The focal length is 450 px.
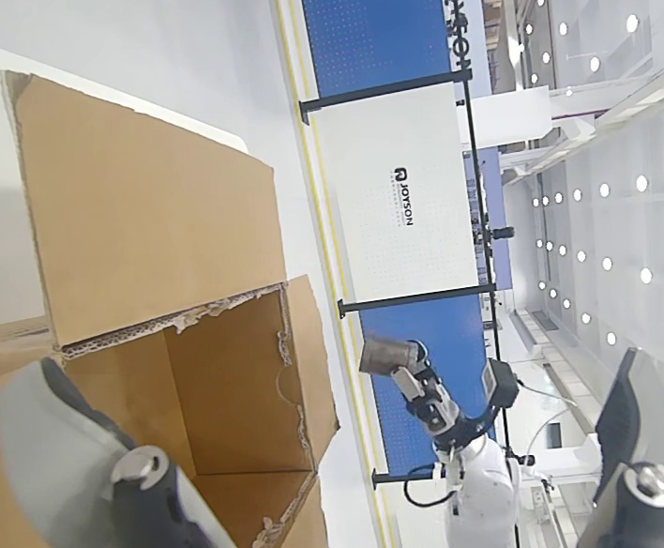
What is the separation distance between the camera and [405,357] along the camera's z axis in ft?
1.804

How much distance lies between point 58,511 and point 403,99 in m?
3.234

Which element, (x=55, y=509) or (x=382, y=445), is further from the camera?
(x=382, y=445)

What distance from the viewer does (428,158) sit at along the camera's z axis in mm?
3048

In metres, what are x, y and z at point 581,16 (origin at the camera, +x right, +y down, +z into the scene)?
(3.475, -3.647, 6.185)

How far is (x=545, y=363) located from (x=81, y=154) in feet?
24.703

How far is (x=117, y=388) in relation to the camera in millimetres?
455

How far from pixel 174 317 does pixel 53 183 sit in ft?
0.359

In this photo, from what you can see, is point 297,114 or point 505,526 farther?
point 297,114

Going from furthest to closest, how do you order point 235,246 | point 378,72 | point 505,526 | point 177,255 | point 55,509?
point 378,72
point 505,526
point 235,246
point 177,255
point 55,509

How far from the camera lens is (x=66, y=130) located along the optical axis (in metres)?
0.224

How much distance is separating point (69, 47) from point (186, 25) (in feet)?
2.464

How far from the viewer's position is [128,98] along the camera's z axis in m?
0.567

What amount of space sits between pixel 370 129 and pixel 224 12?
1.107 m

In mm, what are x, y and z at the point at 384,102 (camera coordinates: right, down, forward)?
(347, -1119, 3092)

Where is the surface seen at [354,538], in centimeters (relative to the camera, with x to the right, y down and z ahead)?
(13.0, 183.9, 294.5)

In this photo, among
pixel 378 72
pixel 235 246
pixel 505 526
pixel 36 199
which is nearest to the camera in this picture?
pixel 36 199

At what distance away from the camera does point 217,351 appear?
526 mm

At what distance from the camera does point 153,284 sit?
0.902 ft

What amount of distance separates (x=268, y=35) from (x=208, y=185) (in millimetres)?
2952

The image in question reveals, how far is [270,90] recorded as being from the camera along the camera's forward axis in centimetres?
282.6

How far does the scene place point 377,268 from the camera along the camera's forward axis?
10.710 feet
